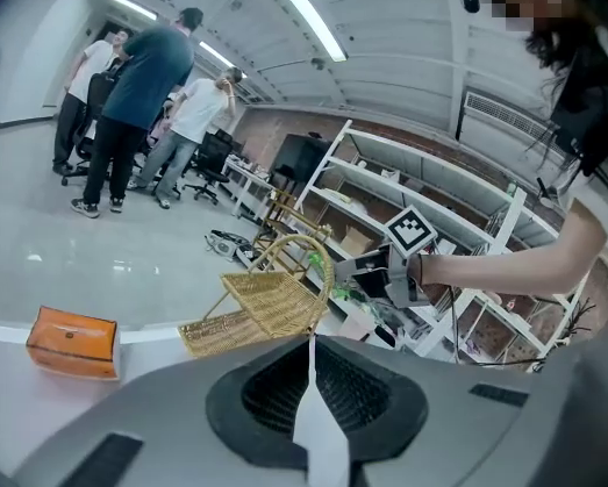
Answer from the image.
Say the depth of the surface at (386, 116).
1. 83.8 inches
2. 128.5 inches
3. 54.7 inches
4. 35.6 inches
1. 83.8 inches

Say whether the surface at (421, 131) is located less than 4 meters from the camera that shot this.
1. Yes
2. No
1. Yes

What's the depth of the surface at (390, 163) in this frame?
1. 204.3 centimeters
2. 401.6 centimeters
1. 204.3 centimeters

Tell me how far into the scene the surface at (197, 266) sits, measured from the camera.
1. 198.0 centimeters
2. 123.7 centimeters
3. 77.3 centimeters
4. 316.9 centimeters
2. 123.7 centimeters

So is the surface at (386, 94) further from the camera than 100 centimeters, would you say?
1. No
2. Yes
2. Yes

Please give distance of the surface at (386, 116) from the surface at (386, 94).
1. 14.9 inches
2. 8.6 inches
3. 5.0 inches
1. 14.9 inches

